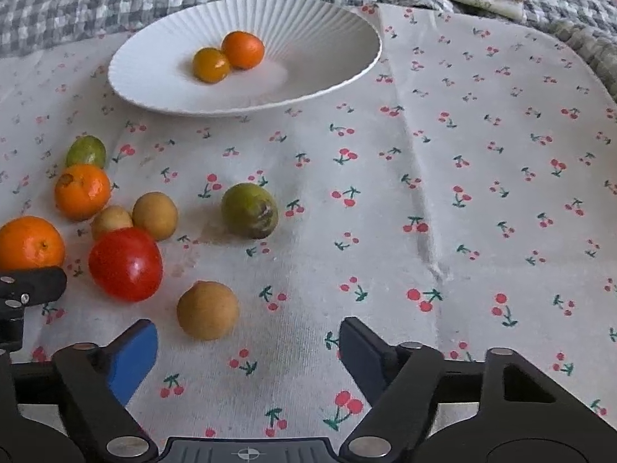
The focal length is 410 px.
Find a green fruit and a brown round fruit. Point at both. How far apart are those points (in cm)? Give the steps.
Green fruit: at (250, 212), depth ≈ 20.7 cm
Brown round fruit: at (207, 309), depth ≈ 17.4 cm
Gap in the image plane ≈ 4.6 cm
Depth gap = 20.7 − 17.4 = 3.3 cm
Total distance = √(gap in the image plane² + depth gap²) = √(4.6² + 3.3²) = 5.7 cm
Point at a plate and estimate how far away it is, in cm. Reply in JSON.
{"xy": [321, 47], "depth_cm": 31.9}
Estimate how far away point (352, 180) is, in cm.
24.1
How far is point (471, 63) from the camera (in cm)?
31.2
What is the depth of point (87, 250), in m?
0.228
